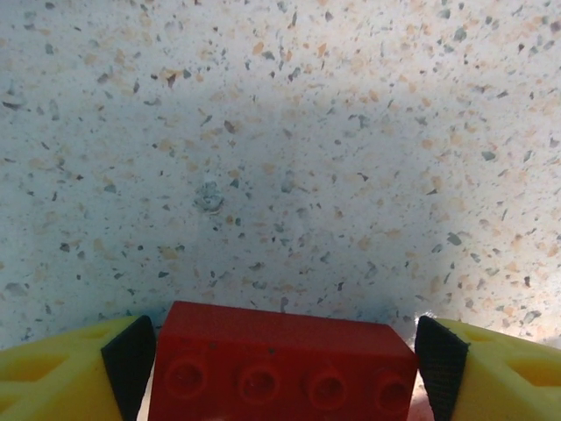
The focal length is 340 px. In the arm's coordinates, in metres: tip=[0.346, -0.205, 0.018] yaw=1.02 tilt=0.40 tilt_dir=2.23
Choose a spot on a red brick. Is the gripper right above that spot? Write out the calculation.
Red brick: pixel (280, 365)
Spot straight below the gripper: (285, 335)
Offset right in the picture ≈ -0.003 m
Offset up in the picture ≈ -0.001 m
Picture right, in the arm's axes = (cos(yaw), sin(yaw)) = (cos(1.02), sin(1.02)) = (0.523, 0.852)
Picture up, in the arm's axes = (-sin(yaw), cos(yaw)) = (-0.852, 0.523)
Move = offset right × picture right + offset up × picture up = -0.003 × (0.523, 0.852) + (-0.001) × (-0.852, 0.523) = (-0.001, -0.003) m
Target = tip + move = (0.346, -0.205) + (-0.001, -0.003) = (0.345, -0.208) m
Distance to move = √((-0.001)² + (-0.003)²) = 0.003 m
Lined up (within 0.02 m)? 0.003 < 0.02, so yes
